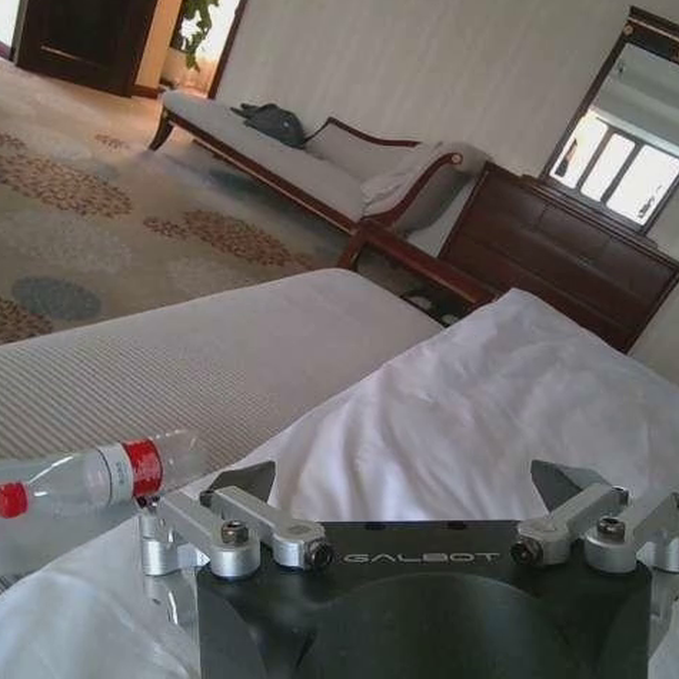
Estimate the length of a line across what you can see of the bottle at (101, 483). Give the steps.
Real size ≈ 5.9 cm
Endpoints: (92, 449), (107, 505)
Apparent size = √((107 − 92)² + (505 − 449)²) = 58 px
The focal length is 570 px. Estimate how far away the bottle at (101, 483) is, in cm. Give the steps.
Depth = focal length × real size ÷ apparent size = 570 × 5.9 ÷ 58 = 58.0 cm
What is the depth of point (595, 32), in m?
3.141
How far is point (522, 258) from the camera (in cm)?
310.0
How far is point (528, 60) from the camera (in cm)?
329.8
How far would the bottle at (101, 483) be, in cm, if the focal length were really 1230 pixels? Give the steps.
Depth = focal length × real size ÷ apparent size = 1230 × 5.9 ÷ 58 = 125.1 cm
